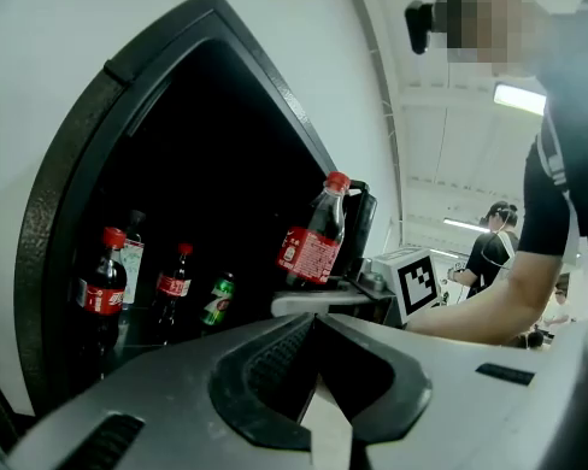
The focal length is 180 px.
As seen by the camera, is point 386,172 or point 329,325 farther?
point 386,172

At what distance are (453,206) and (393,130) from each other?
2328 millimetres

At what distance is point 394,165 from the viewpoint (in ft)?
8.46

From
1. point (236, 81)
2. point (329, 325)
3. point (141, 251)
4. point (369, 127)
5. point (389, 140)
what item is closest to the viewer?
point (329, 325)

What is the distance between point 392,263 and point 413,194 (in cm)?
394.4

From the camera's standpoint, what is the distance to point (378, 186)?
6.745 ft

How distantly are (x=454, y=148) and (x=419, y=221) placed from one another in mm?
2744

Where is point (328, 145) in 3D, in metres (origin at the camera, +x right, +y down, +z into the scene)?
(0.202, -0.544, 1.009)

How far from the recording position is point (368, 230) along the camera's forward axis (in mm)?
340

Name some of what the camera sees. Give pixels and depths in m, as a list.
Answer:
- green can (219,297): 0.354 m

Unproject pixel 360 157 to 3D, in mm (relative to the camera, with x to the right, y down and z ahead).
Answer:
(572, -673, 1423)

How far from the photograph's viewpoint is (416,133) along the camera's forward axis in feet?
6.32

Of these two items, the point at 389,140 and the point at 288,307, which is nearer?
the point at 288,307

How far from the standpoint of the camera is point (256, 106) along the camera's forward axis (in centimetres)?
16.3

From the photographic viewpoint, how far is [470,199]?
2285 mm

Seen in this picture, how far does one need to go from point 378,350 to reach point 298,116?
221 millimetres

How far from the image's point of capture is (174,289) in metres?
0.29

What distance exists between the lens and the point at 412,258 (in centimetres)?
16.7
